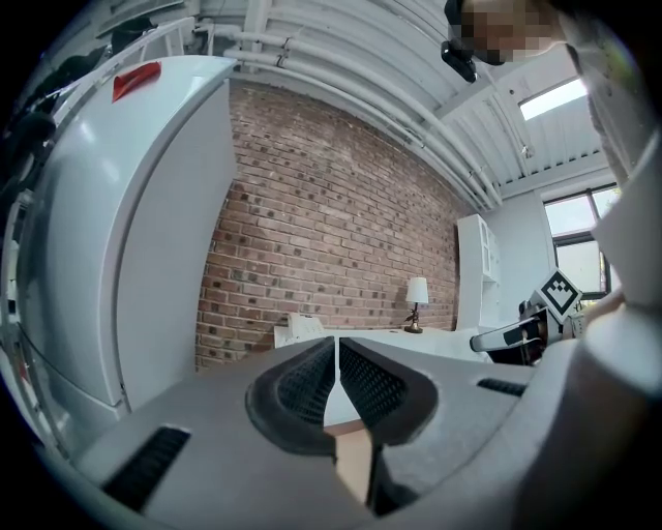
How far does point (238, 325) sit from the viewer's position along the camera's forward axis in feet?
2.183

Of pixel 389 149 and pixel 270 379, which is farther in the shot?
pixel 389 149

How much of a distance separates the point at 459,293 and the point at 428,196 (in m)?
1.055

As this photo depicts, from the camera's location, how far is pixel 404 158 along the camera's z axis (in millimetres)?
1308

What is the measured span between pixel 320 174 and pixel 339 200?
0.692 ft

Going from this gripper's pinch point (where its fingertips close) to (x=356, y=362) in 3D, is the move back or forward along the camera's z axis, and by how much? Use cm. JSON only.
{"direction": "back", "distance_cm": 2.8}

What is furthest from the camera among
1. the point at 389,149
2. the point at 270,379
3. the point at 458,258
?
the point at 458,258

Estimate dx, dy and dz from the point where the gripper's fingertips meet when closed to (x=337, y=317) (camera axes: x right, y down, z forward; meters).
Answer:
(0.019, 0.262, 0.765)

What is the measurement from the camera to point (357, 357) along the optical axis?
82 mm

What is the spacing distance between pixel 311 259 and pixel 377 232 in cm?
50.4

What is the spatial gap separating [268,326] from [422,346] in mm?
793

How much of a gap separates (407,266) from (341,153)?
977 millimetres

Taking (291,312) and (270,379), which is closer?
(270,379)

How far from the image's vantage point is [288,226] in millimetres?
812

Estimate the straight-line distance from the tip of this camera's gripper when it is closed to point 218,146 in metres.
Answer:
0.663

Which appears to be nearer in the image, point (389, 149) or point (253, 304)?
point (253, 304)

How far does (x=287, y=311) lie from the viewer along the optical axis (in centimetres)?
76.8

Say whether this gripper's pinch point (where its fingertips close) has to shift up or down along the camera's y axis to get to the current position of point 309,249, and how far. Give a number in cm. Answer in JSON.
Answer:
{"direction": "up", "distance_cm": 12.4}

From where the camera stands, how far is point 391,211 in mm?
1127

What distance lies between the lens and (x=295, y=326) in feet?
1.950

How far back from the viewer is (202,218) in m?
0.462

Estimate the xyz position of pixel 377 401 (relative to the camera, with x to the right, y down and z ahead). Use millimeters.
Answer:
(22, 68, 61)

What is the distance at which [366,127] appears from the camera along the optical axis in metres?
1.153

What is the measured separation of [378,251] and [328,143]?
855 millimetres

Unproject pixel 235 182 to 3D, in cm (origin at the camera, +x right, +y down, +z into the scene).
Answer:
(-52.8, -43.4, 71.1)

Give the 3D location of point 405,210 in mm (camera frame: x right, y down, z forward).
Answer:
(609, -436, 1201)

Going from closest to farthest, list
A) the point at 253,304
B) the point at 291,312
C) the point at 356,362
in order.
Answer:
the point at 356,362 < the point at 253,304 < the point at 291,312
